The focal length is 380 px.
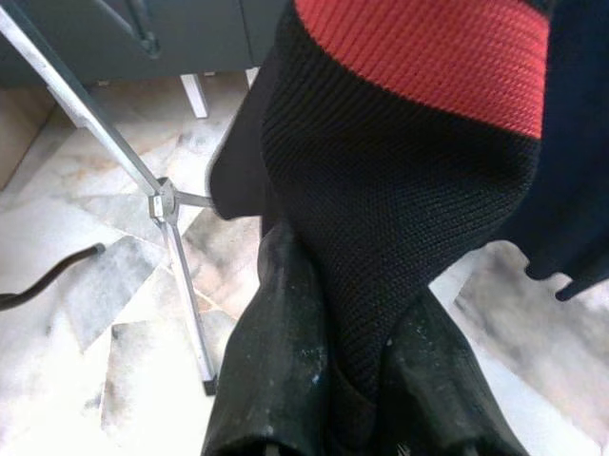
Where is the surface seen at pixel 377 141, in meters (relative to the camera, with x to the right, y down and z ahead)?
(0.012, -0.015, 0.062)

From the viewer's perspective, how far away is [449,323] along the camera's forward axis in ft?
0.196

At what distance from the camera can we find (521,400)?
0.655m

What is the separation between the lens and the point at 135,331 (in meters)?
0.798

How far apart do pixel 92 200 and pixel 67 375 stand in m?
0.455

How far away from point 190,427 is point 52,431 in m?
0.265

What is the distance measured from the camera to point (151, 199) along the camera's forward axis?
0.584 meters

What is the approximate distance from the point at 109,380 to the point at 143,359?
71 mm

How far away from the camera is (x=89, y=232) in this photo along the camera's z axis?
3.111 feet

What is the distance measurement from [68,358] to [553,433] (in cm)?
91.6

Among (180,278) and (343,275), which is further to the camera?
(180,278)

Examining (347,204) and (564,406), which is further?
(564,406)

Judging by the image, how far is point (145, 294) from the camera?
841mm

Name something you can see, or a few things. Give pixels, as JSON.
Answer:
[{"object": "red collar band", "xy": [428, 52]}]

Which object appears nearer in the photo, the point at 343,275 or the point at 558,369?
the point at 343,275

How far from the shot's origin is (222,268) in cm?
86.8

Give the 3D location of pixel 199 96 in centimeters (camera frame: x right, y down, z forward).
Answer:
(-30.9, -39.1, 110.2)

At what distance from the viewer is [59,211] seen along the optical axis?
3.263 feet
